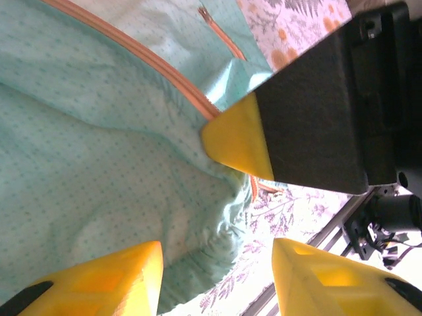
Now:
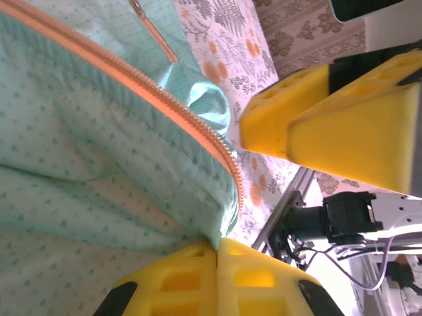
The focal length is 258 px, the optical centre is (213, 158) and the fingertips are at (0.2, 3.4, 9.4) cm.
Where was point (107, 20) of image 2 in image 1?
[179, 31]
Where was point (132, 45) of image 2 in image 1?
[198, 49]
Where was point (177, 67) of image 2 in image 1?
[236, 62]
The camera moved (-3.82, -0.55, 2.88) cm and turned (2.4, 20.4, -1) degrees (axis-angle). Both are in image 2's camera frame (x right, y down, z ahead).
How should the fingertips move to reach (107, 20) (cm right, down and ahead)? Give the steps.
In image 1: (179, 31)
Lens distortion: small
Corrected for the turn = (179, 31) rotated by (-2.4, -20.4, 1) degrees = (81, 29)
Disparity in x = 81 - 107 = -26 px
Pixels from centre = 81 - 213 = -132 px
Depth = (focal length * move right - pixels from centre * move ahead) / disparity = (258 * (-3.82) - (-132) * 2.88) / (-26) = (-985.56 - (-380.16)) / (-26) = -605.4 / (-26) = 23.3 cm
Right of the camera: about -9.7 cm
Down from the camera: about -12.7 cm
Offset = (right, down, depth) - fingertips = (-9.7, -12.7, 23.3) - (0.2, 3.4, 9.4) = (-9.9, -16.1, 13.9) cm
Would the fingertips close on that exact spot? no
